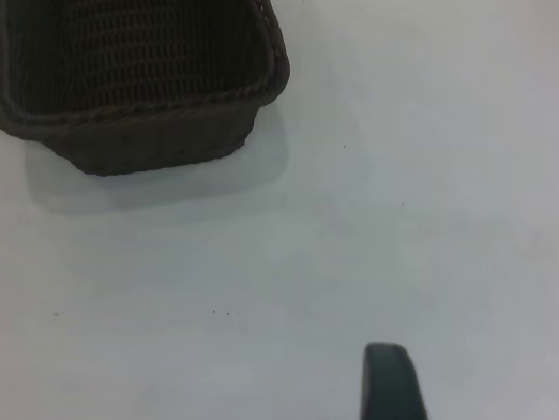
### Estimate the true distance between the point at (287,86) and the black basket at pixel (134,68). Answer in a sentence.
As the crow flies, the point at (287,86) to the black basket at pixel (134,68) is 131 mm.

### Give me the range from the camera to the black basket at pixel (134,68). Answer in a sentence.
Seen from the camera, the black basket at pixel (134,68) lies at a depth of 549 mm.

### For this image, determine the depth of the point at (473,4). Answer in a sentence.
The distance from the camera to the point at (473,4) is 641 mm.

